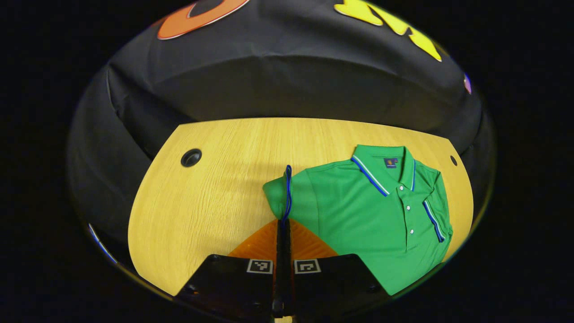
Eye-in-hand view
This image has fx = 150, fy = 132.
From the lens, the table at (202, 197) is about 198mm away.
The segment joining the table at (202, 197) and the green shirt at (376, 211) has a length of 272mm.
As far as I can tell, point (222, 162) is 243mm from the camera.
